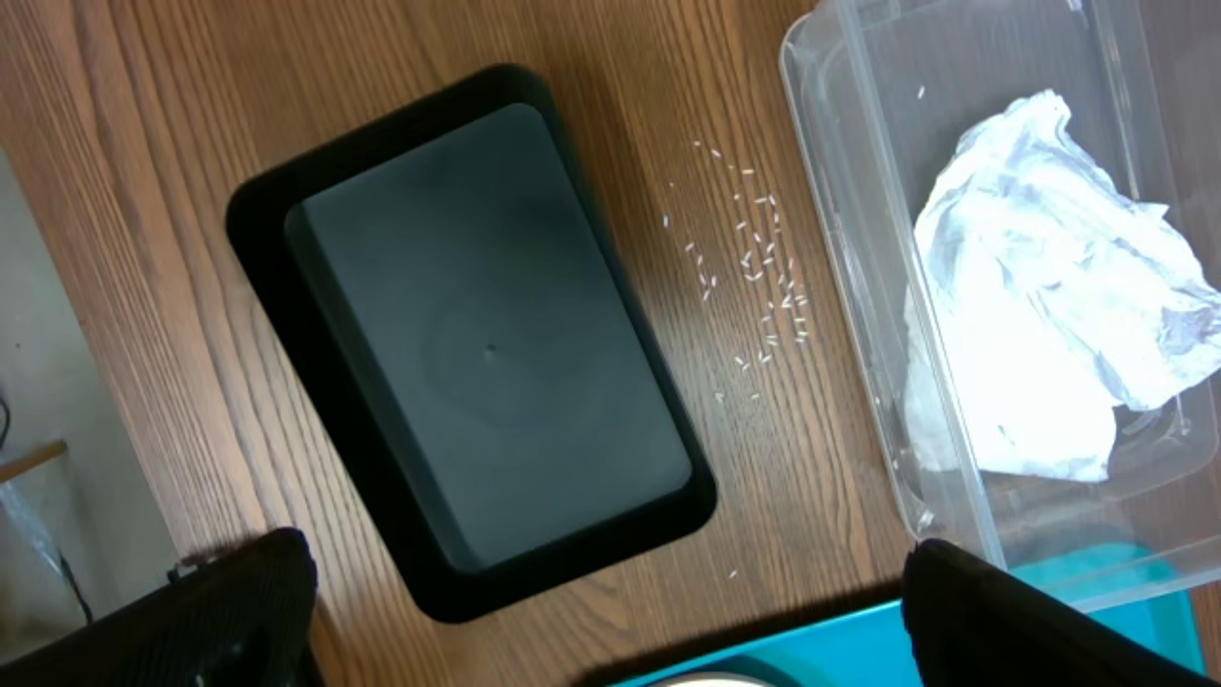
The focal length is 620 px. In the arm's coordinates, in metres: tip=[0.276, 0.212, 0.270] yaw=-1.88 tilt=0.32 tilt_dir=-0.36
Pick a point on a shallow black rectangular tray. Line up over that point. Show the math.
Shallow black rectangular tray: at (468, 579)
Spot straight below the gripper: (603, 339)
Offset right in the picture ≈ -0.084 m
Offset up in the picture ≈ -0.154 m
Picture right, in the arm's axes = (cos(yaw), sin(yaw)) = (cos(-1.88), sin(-1.88)) = (-0.304, -0.953)
Picture up, in the arm's axes = (-sin(yaw), cos(yaw)) = (0.953, -0.304)
Move = offset right · picture right + offset up · picture up = -0.084 · (-0.304, -0.953) + (-0.154) · (0.953, -0.304) = (-0.121, 0.127) m
Target = tip + move = (0.276, 0.212) + (-0.121, 0.127) = (0.155, 0.339) m
Length of the move = √((-0.121)² + 0.127²) = 0.175 m
Lined up before the move (within 0.02 m)? 0.175 ≥ 0.02, so no
